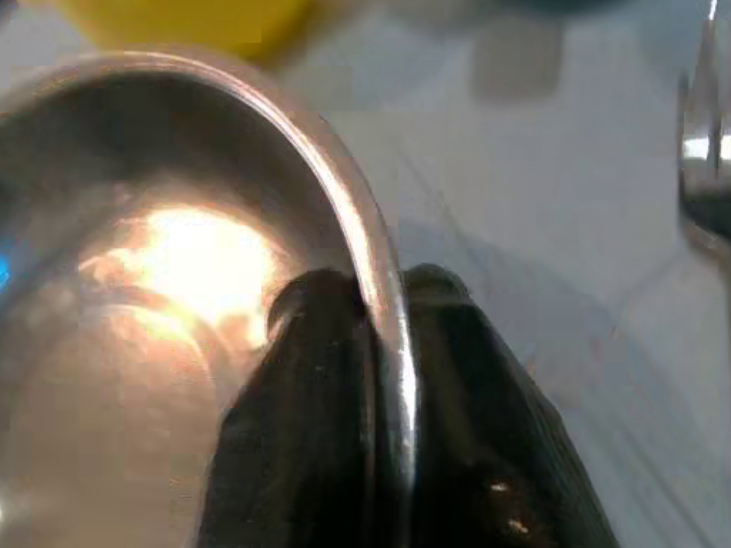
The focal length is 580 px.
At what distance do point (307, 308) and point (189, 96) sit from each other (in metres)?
0.06

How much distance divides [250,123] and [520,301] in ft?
0.21

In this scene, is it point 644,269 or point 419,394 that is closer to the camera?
point 419,394

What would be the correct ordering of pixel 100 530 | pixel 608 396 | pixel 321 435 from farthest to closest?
pixel 100 530
pixel 608 396
pixel 321 435

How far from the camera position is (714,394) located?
0.322 feet

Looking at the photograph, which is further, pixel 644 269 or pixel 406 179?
pixel 406 179

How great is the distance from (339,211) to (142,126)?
69 millimetres

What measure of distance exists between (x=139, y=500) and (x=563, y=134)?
5.01 inches

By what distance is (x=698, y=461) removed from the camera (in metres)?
0.09

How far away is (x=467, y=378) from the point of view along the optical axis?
64 mm

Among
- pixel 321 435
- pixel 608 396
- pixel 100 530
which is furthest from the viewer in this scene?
pixel 100 530

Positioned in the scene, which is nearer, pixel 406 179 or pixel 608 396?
pixel 608 396

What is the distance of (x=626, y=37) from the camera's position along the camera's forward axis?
151 millimetres

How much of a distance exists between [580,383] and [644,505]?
0.02m

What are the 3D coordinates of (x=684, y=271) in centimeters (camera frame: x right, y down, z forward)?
(6.0, 0.0, 11.1)

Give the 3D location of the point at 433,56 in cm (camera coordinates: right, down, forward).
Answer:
(2.1, -6.6, 17.6)

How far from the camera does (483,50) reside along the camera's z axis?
0.555ft

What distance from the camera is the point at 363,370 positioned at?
0.226 feet

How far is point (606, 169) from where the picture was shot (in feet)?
0.43

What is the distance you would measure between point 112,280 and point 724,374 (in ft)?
0.44

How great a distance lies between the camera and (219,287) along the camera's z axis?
5.25 inches

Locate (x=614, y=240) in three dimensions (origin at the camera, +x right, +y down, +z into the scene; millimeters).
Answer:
(51, -7, 121)

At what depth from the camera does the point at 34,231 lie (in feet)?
0.49
